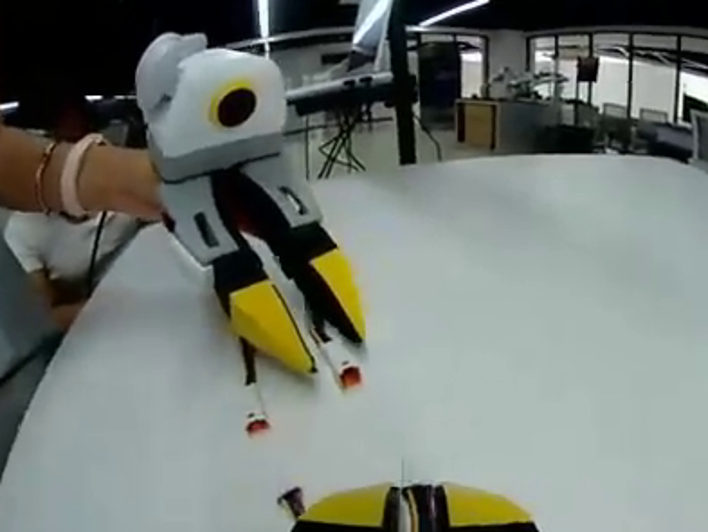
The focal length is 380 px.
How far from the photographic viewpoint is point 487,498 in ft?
0.280

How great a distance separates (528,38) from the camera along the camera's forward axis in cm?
544.3

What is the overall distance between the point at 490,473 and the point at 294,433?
84mm

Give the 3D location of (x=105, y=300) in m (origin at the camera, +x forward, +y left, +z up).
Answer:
(0.314, 0.247, -0.024)

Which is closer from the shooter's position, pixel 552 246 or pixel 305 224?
pixel 305 224

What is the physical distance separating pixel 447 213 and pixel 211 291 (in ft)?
0.782

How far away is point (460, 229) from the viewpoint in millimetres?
333

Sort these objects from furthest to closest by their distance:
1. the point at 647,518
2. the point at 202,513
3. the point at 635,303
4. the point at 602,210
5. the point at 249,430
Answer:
the point at 602,210, the point at 635,303, the point at 249,430, the point at 202,513, the point at 647,518

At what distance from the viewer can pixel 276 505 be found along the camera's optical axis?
4.71 inches

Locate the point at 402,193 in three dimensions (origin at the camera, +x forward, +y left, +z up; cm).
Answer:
(46.0, -5.8, 9.0)

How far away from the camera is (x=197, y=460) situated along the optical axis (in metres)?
0.143

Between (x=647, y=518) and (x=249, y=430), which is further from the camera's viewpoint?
(x=249, y=430)

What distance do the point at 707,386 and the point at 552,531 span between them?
0.408 feet

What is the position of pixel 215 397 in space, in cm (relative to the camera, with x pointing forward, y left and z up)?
(17.9, 7.4, -6.5)

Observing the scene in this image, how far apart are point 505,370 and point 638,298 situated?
12.7 cm

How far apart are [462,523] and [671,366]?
159 millimetres

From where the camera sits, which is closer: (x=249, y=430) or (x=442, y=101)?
(x=249, y=430)

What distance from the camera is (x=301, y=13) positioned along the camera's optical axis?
16.041ft

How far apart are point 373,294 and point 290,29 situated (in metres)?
6.570

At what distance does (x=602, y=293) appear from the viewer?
0.214 metres

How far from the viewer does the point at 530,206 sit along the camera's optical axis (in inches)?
14.92

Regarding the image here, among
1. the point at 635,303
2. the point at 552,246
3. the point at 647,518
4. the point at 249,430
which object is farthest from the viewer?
the point at 552,246

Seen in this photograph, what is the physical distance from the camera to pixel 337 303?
188mm
